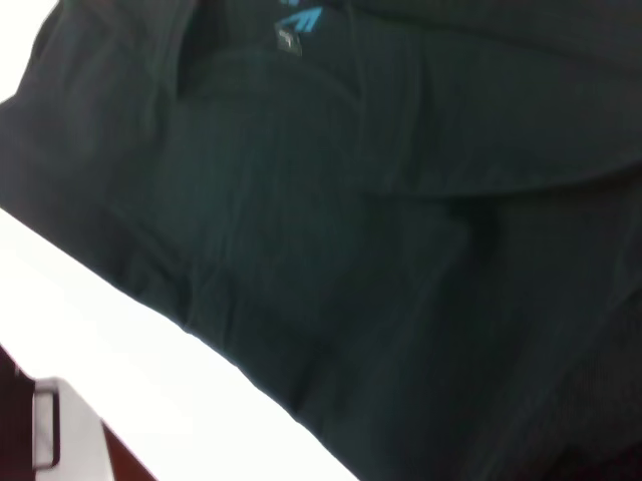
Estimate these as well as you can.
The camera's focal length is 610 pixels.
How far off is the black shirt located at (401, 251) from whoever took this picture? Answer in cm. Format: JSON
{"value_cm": 28.2}
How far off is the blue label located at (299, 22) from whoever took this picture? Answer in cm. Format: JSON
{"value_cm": 34.4}
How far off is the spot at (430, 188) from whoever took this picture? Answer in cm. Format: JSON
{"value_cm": 27.7}
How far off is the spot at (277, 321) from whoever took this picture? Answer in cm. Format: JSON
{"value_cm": 30.9}
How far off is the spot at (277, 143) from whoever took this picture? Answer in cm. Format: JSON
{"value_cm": 33.8}
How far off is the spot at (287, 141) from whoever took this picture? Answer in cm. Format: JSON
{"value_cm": 33.4}
